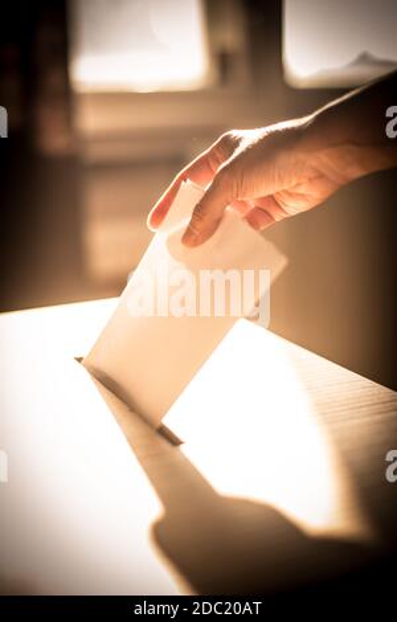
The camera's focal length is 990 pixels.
Q1. Could you estimate how far the spot at (240, 425) is from the camera? Use millimetres.
A1. 628 millimetres

Q2. Need depth of the white ballot paper located at (181, 307) from the camera. Use millimetres.
A2. 623 millimetres

Q3. How far does the spot at (356, 400) sit from the white ballot paper located at (181, 307)? Use millimetres.
A3. 136 millimetres

Q4. The spot at (269, 475) and the spot at (150, 274): how much farther off is the second one? Use millimetres.
A4. 89 millimetres

Q5. What's the depth of the spot at (356, 400) in this frame? Use millimetres.
A5. 658 millimetres

